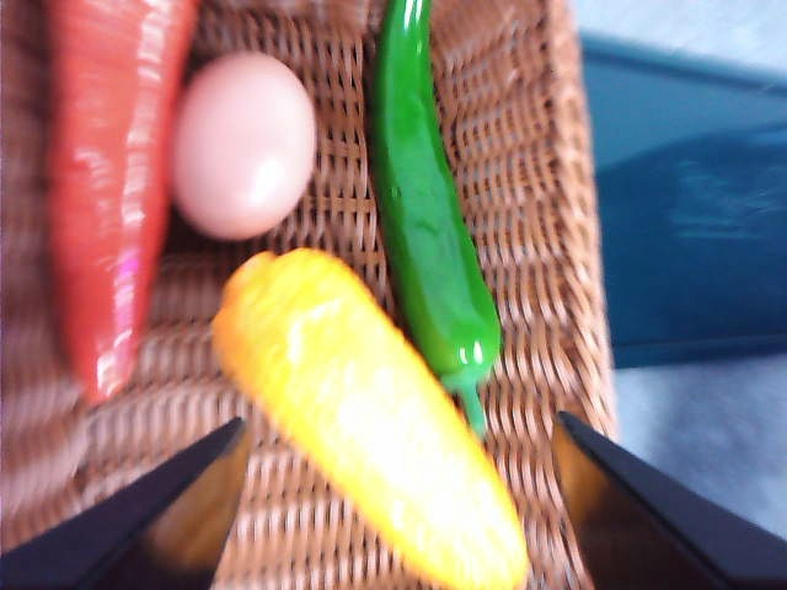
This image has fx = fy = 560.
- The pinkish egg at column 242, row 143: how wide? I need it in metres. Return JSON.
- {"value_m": 0.04}
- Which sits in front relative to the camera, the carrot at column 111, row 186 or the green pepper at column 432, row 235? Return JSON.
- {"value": "carrot"}
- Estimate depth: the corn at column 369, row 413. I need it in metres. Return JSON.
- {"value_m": 0.16}
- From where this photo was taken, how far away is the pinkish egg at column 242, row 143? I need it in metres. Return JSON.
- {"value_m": 0.16}
